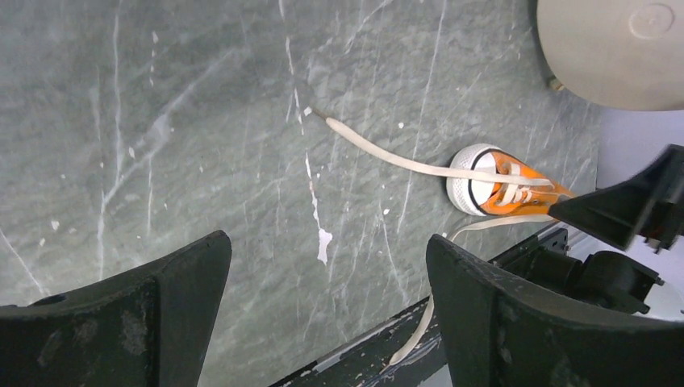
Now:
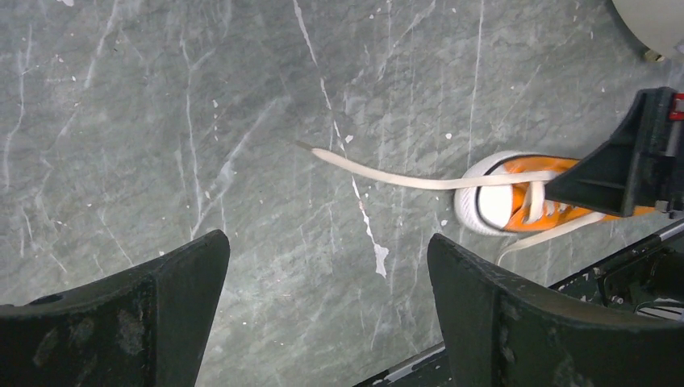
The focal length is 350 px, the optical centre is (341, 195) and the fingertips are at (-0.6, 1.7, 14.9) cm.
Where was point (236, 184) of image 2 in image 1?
[172, 144]
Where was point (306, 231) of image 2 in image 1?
[250, 209]
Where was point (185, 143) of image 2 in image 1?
[107, 80]
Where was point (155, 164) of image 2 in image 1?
[57, 100]
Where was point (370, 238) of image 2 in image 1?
[316, 222]
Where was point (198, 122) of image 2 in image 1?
[129, 57]
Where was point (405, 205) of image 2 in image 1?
[353, 191]
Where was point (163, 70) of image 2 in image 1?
out of view
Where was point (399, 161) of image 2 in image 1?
[354, 144]
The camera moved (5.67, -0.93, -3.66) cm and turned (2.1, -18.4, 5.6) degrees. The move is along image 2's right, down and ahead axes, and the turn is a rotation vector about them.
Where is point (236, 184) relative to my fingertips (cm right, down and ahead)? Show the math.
In image 1: (172, 144)
Lens distortion: small
Corrected for the turn = (172, 144) rotated by (-2.1, 18.4, -5.6) degrees = (293, 171)
Disparity in x = 293 − 236 = 57 px
Pixels from centre = 293 − 341 = -48 px
Depth = (focal length × move right − pixels from centre × move ahead) / disparity = (350 × 5.67 − (-48) × (-3.66)) / 57 = (1984.5 − 175.68) / 57 = 1808.82 / 57 = 31.7 cm
Right of the camera = (x − centre x) × depth / focal length = (236 − 341) × 31.7 / 350 = -9.5 cm
Down from the camera = (y − centre y) × depth / focal length = (184 − 195) × 31.7 / 350 = -1.0 cm
Offset = (right, down, depth) − fingertips = (-9.5, -1.0, 31.7) − (-0.6, 1.7, 14.9) = (-8.9, -2.7, 16.8) cm
Between the fingers? no
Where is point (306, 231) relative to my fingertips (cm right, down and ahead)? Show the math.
In image 1: (250, 209)
Lens distortion: small
Corrected for the turn = (250, 209) rotated by (-2.1, 18.4, -5.6) degrees = (367, 225)
Disparity in x = 367 − 306 = 61 px
Pixels from centre = 367 − 341 = 26 px
Depth = (focal length × move right − pixels from centre × move ahead) / disparity = (350 × 5.67 − 26 × (-3.66)) / 61 = (1984.5 − (-95.16)) / 61 = 2079.66 / 61 = 34.1 cm
Right of the camera = (x − centre x) × depth / focal length = (306 − 341) × 34.1 / 350 = -3.4 cm
Down from the camera = (y − centre y) × depth / focal length = (231 − 195) × 34.1 / 350 = 3.5 cm
Offset = (right, down, depth) − fingertips = (-3.4, 3.5, 34.1) − (-0.6, 1.7, 14.9) = (-2.8, 1.8, 19.2) cm
Between the fingers? no
